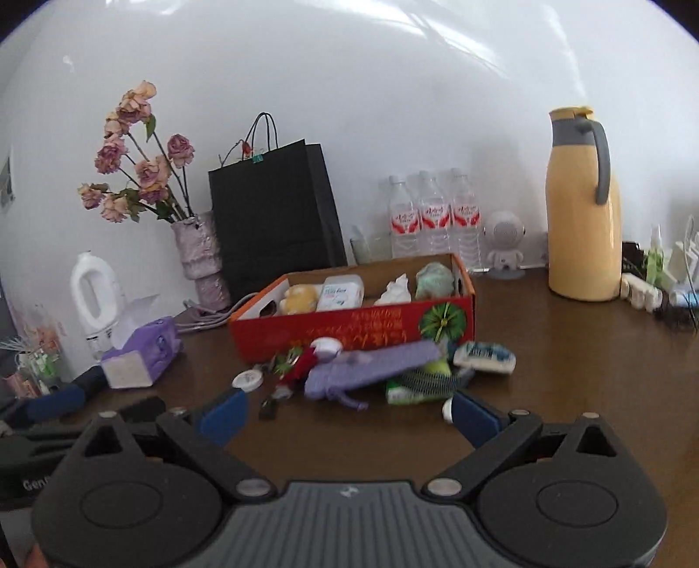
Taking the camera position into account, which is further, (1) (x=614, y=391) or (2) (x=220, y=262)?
(2) (x=220, y=262)

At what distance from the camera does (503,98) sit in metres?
0.508

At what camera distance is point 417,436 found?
10.51 inches

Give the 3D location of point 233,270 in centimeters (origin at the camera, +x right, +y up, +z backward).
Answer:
(-26.2, 9.8, -68.2)

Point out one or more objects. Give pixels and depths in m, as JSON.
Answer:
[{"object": "black paper bag", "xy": [271, 218], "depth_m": 0.616}, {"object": "blue-and-white packet", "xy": [482, 356], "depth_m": 0.311}, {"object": "white bottle", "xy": [93, 297], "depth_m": 0.500}, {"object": "red cardboard box", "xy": [350, 334], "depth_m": 0.405}, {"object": "purple pouch", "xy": [371, 366], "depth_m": 0.327}, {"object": "white round cap", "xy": [247, 379], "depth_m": 0.396}]

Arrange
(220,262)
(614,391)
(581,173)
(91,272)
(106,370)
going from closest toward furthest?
(614,391) → (581,173) → (106,370) → (91,272) → (220,262)

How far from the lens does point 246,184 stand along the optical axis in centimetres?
60.6

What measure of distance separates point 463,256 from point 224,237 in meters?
0.506

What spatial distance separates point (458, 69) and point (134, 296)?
3.752 feet

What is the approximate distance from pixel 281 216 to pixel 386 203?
0.222 metres

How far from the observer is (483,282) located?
0.590 metres

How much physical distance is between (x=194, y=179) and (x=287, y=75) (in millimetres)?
356

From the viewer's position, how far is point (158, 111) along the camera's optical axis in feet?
2.180

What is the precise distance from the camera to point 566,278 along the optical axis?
1.453ft

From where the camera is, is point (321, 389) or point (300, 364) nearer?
point (321, 389)

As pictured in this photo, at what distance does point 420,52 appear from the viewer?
50.5cm

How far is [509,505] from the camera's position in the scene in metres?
0.047

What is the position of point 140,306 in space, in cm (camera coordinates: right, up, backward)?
(-36.3, 1.5, -47.6)
